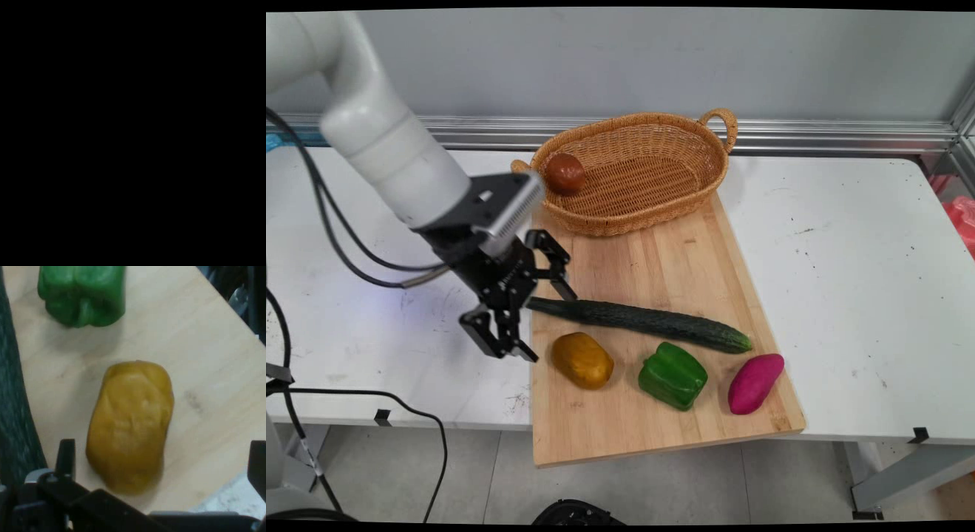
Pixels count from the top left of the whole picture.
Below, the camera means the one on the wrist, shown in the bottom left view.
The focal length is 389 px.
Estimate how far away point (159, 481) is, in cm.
30.7
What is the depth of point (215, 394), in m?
0.319
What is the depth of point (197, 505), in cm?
30.3
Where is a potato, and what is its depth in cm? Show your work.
Pixel: (130, 423)
Edges: (90, 419), (166, 434)
Span in pixels = sqrt((166 - 90)^2 + (434 - 419)^2) = 77 px
Actual span: about 5.3 cm
Distance = focal length * actual span / span in pixels = 389 * 5.3 / 77 = 26.8 cm
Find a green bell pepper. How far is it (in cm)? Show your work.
Pixel: (84, 271)
Edges: (39, 271), (124, 278)
Span in pixels = sqrt((124 - 39)^2 + (278 - 271)^2) = 85 px
Actual span: about 6.2 cm
Distance = focal length * actual span / span in pixels = 389 * 6.2 / 85 = 28.4 cm
